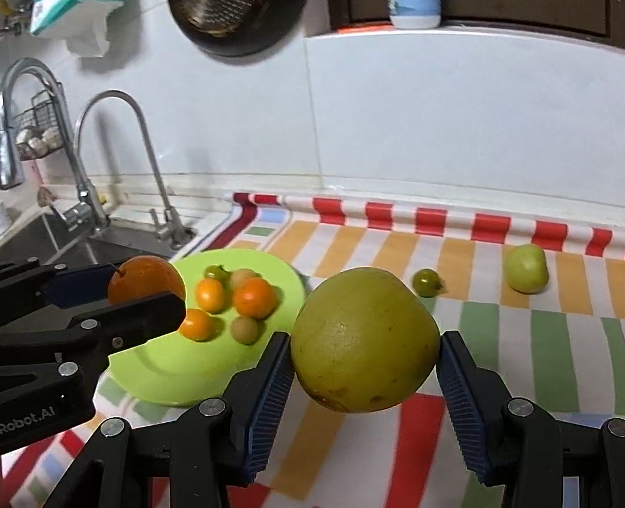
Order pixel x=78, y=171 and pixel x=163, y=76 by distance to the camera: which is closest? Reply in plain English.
Pixel x=163, y=76, I think.
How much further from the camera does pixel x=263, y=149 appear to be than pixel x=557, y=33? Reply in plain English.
by 20.8 centimeters
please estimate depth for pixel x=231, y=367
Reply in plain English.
About 29.1 centimeters from the camera.
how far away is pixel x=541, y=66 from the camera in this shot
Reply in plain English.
Depth: 27.3 centimeters.
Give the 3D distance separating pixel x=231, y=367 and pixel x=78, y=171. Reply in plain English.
Just about 56.0 centimeters.
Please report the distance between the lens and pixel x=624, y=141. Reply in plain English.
About 26.4 centimeters from the camera.
